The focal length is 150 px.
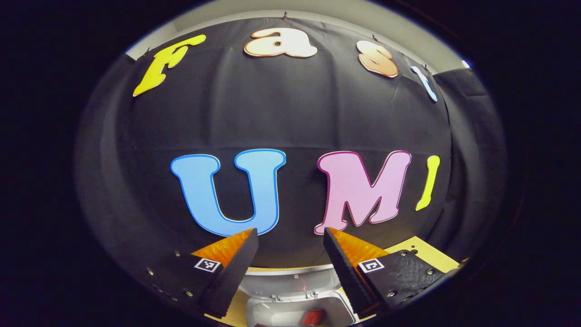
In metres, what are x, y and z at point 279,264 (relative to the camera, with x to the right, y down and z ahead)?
(-0.045, 0.435, 0.454)

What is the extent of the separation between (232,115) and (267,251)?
506 mm

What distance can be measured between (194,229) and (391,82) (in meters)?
0.954

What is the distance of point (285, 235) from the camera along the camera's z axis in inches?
16.40

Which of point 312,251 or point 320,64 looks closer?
point 320,64

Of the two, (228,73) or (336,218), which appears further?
(336,218)

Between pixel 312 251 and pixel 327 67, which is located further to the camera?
pixel 312 251

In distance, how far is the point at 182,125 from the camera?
0.321 metres

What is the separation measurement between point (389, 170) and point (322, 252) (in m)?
0.411

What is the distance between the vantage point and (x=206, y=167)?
0.348 m

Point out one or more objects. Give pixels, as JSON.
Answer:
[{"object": "open bin", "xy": [295, 309]}]

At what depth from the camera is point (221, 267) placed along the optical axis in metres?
0.061

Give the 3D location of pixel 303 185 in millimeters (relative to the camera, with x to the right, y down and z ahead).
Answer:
(34, 54, 389)

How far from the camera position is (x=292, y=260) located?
45.3 centimetres

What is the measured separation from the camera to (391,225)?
0.463 m

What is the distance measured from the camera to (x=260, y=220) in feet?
1.290

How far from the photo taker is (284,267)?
1.540 ft

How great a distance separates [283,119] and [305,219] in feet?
1.075
